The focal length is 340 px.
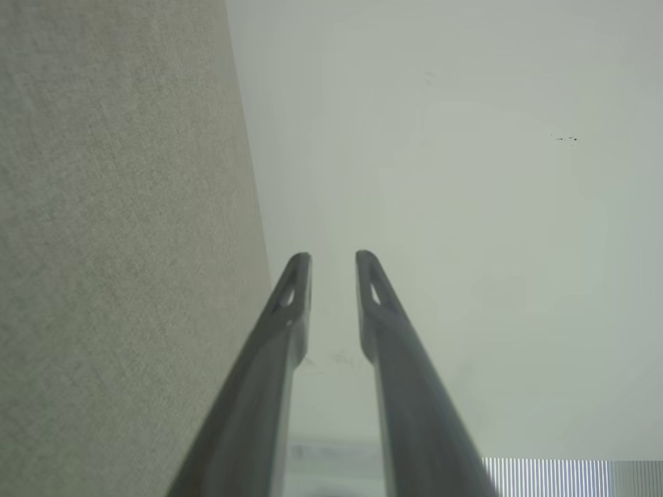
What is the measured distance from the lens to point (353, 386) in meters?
1.008

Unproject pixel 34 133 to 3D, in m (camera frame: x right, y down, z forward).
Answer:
(-0.119, -0.046, 0.134)

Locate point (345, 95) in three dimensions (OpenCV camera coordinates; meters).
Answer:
(0.023, -0.255, 0.551)

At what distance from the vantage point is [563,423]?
0.900 m

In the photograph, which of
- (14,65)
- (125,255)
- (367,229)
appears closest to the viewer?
(14,65)

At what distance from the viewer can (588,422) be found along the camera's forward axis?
884mm

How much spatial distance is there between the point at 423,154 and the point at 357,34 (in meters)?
0.222

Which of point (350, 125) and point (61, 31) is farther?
point (350, 125)

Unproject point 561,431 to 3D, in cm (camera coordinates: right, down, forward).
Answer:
(65.0, 52.1, 91.4)

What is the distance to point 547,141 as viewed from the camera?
551mm

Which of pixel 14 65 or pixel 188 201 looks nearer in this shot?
pixel 14 65

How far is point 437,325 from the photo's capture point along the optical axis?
827mm

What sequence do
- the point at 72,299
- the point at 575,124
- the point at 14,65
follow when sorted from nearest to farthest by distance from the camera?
1. the point at 14,65
2. the point at 72,299
3. the point at 575,124

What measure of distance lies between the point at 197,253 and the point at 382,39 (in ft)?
1.448

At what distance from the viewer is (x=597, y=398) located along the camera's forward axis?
2.929ft

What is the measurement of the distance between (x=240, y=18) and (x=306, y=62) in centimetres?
11.6

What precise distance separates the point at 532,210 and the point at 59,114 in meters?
0.696

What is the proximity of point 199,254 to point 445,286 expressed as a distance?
2.018 ft

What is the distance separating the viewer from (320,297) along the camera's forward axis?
0.810 m

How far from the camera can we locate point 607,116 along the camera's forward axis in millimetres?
515

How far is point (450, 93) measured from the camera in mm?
533

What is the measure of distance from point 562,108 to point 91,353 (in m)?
0.669

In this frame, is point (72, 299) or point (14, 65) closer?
point (14, 65)
